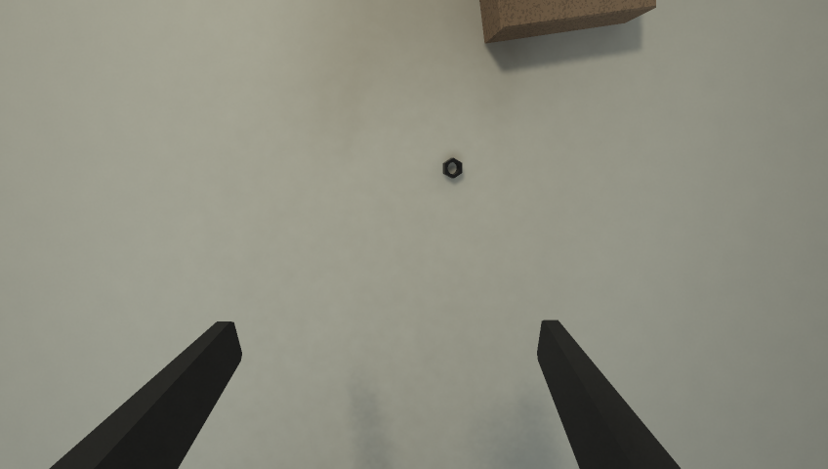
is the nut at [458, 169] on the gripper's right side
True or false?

True.

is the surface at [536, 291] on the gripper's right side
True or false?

True.

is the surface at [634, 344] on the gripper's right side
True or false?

True.

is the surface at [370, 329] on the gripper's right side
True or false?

False.

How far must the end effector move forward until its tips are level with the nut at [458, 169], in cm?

11.2 cm.

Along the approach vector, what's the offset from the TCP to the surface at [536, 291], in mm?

112 mm.

